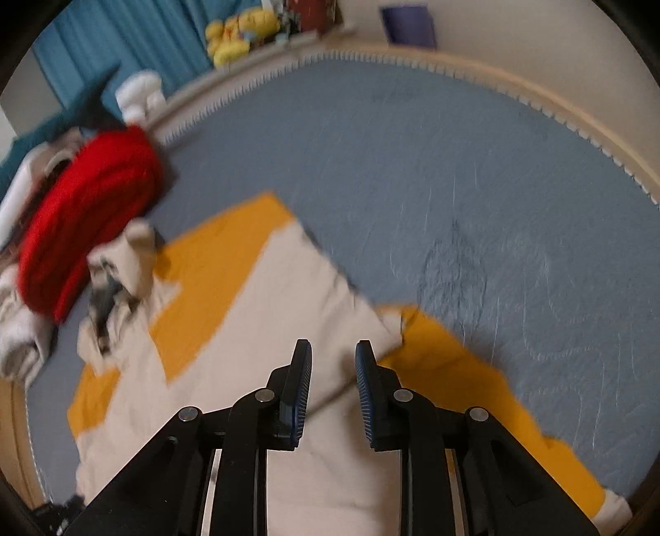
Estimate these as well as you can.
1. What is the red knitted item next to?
It is next to a pile of other folded or bunched fabrics, at the edge of the table.
2. For the spot at <470, 414> and the spot at <391, 186>, whose distance to the camera is larger?
the spot at <391, 186>
3. In this picture, how far from the camera is the orange sleeve @ <474, 391> (cm)?
~16.2 centimetres
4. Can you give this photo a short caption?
Robot gripper over a cream and orange garment
5. Is it the spot at <501, 283> or the spot at <154, 265> that's closer to the camera?
the spot at <501, 283>
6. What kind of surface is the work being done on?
It is a grey-blue surface with pale scratch-like marks and a light, curved-looking edge.
